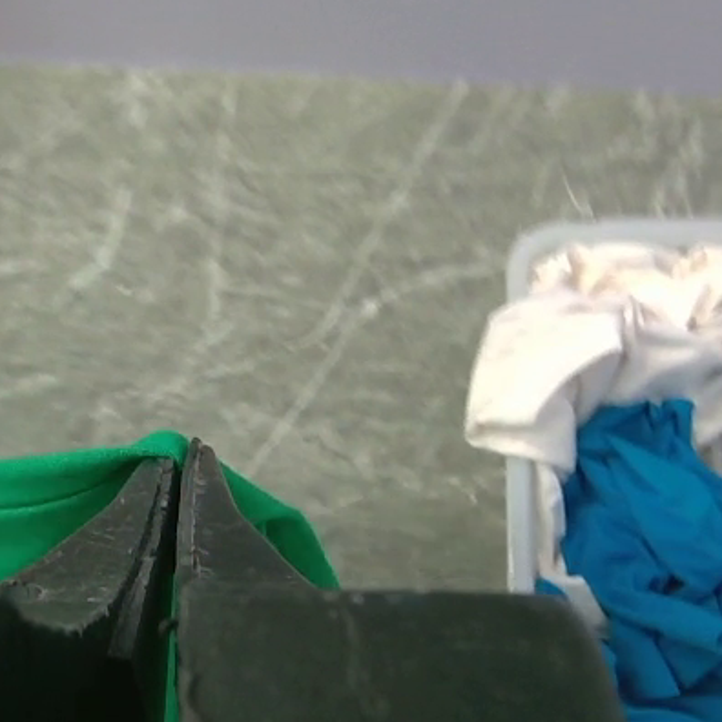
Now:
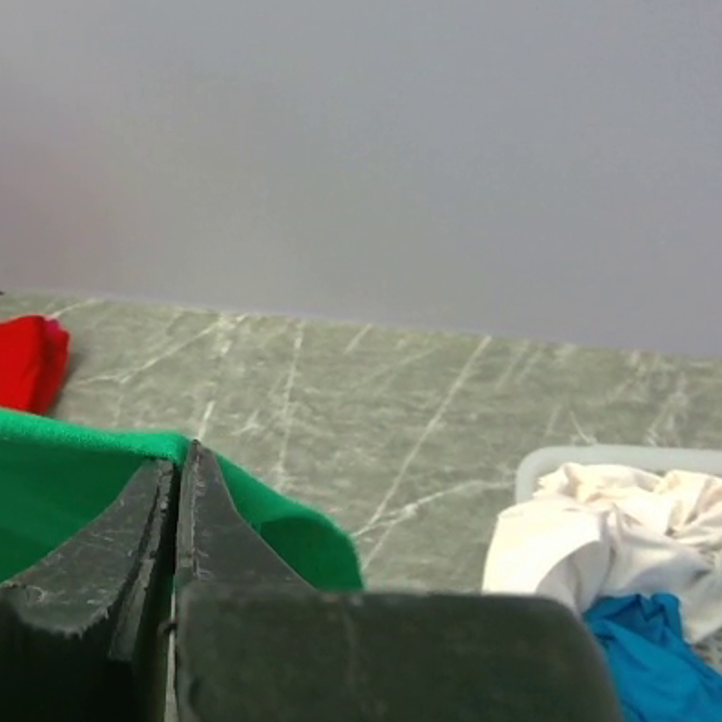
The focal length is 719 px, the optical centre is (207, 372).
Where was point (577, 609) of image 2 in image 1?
[575, 424]
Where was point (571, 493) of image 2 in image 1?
[573, 283]
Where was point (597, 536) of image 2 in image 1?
[613, 344]
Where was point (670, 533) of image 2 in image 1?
[691, 326]
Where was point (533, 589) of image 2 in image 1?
[532, 417]
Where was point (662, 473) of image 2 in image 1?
[685, 250]
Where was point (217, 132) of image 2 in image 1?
out of view
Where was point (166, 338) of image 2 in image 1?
[69, 110]
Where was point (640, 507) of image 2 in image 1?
[659, 296]
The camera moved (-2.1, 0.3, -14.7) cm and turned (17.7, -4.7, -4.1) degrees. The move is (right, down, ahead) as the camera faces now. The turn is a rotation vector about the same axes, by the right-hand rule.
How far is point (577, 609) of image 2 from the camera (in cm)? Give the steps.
In image 1: (575, 424)
Lens distortion: small
Corrected for the turn = (575, 424) rotated by (-17.7, 4.7, 4.1) degrees = (674, 702)
Shift in x = 674 - 577 = 97 px
Pixels from centre = 674 - 207 = 467 px
Depth = (focal length · move right - pixels from centre · move ahead) / shift = (719 · (-2.1) - 467 · (-14.7)) / 97 = (-1509.9 - (-6864.9)) / 97 = 5355 / 97 = 55.2 cm
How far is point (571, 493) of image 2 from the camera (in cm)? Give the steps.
In image 1: (573, 283)
Lens distortion: small
Corrected for the turn = (573, 283) rotated by (-17.7, 4.7, 4.1) degrees = (655, 539)
Shift in x = 655 - 571 = 84 px
Pixels from centre = 655 - 207 = 448 px
Depth = (focal length · move right - pixels from centre · move ahead) / shift = (719 · (-2.1) - 448 · (-14.7)) / 84 = (-1509.9 - (-6585.6)) / 84 = 5075.7 / 84 = 60.4 cm
